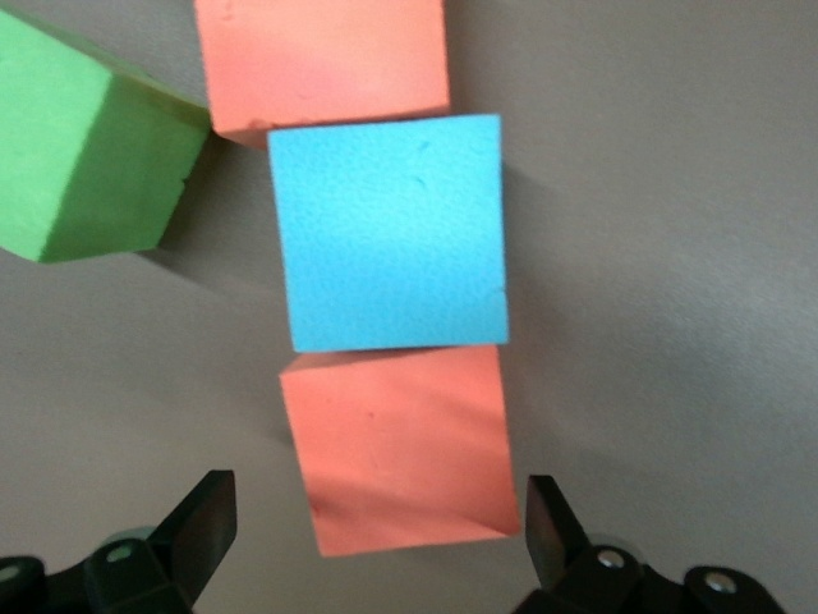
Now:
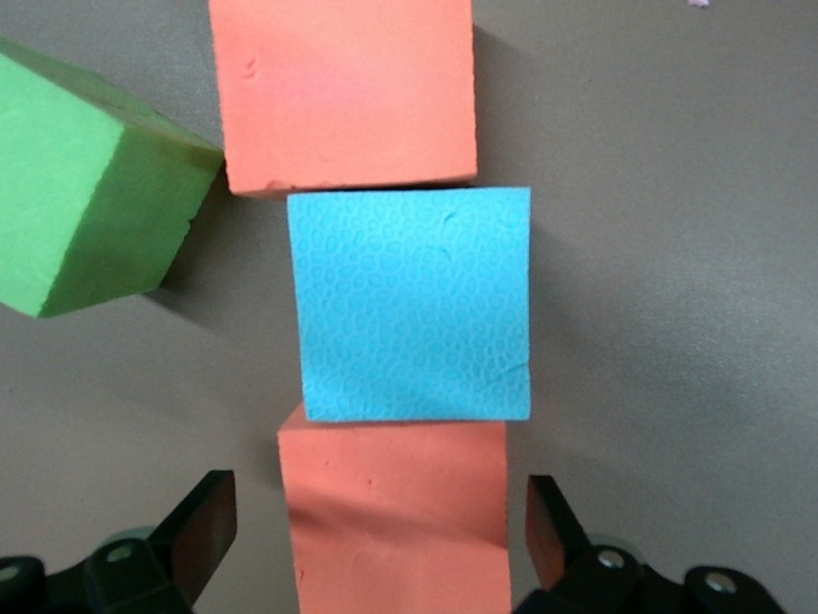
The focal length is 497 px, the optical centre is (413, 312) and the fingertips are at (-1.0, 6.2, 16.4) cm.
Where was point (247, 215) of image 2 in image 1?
[238, 173]
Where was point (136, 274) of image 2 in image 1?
[133, 228]
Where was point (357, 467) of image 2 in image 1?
[357, 401]
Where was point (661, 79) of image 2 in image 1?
[637, 22]
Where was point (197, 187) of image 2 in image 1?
[188, 145]
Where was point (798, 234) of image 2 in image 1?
[776, 171]
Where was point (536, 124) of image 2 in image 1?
[514, 72]
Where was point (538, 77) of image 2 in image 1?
[515, 25]
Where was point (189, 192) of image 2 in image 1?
[181, 149]
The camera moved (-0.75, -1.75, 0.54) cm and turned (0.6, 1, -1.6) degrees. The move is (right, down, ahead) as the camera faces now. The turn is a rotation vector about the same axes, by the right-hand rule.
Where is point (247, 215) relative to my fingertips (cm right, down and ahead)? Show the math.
Same point in image 1: (238, 173)
Lens distortion: small
Corrected for the turn = (238, 173) rotated by (-0.6, -1, 1.6) degrees = (233, 173)
Shift in y = 173 - 215 = -42 px
Pixels from centre = 173 - 312 = -139 px
Depth = (focal length * move down - pixels from centre * move ahead) / shift = (497 * (-1.75) - (-139) * 0.54) / (-42) = (-869.75 - (-75.06)) / (-42) = -794.69 / (-42) = 18.9 cm
Right of the camera = (x - centre x) * depth / focal length = (247 - 413) * 18.9 / 497 = -6.3 cm
Down from the camera = (y - centre y) * depth / focal length = (215 - 312) * 18.9 / 497 = -3.7 cm
Offset = (right, down, depth) - fingertips = (-6.3, -3.7, 18.9) - (-1.0, 6.2, 16.4) = (-5.3, -9.9, 2.5) cm
If I closed now, would that point be between the fingertips? no
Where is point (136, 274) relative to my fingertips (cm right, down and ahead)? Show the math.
Same point in image 1: (133, 228)
Lens distortion: small
Corrected for the turn = (133, 228) rotated by (-0.6, -1, 1.6) degrees = (124, 225)
Shift in y = 225 - 274 = -49 px
Pixels from centre = 225 - 312 = -87 px
Depth = (focal length * move down - pixels from centre * move ahead) / shift = (497 * (-1.75) - (-87) * 0.54) / (-49) = (-869.75 - (-46.98)) / (-49) = -822.77 / (-49) = 16.8 cm
Right of the camera = (x - centre x) * depth / focal length = (136 - 413) * 16.8 / 497 = -9.4 cm
Down from the camera = (y - centre y) * depth / focal length = (274 - 312) * 16.8 / 497 = -1.3 cm
Offset = (right, down, depth) - fingertips = (-9.4, -1.3, 16.8) - (-1.0, 6.2, 16.4) = (-8.4, -7.5, 0.4) cm
If I closed now, would that point be between the fingertips? no
